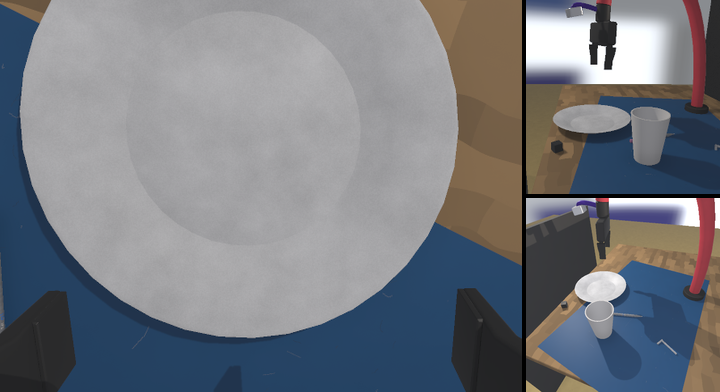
Report the point-to-point distance between the plate at (240, 140) and the surface at (121, 128). Measure in mm.
Answer:
about 69 millimeters
Length of the straight line joining the surface at (257, 154) and the surface at (490, 261) in mm?
Answer:
about 160 millimeters
Could you estimate how far the surface at (118, 378) is from the camera in mm?
Answer:
about 366 millimeters
i need the depth for the plate at (240, 140)
Measure in mm.
Answer:
about 316 millimeters
